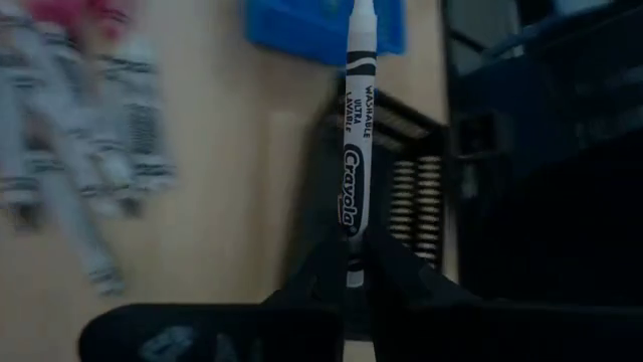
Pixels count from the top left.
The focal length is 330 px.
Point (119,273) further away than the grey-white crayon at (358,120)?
Yes
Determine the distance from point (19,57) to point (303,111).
16.4 centimetres
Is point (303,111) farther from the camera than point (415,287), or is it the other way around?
Point (303,111)
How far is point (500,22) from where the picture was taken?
217.9 centimetres
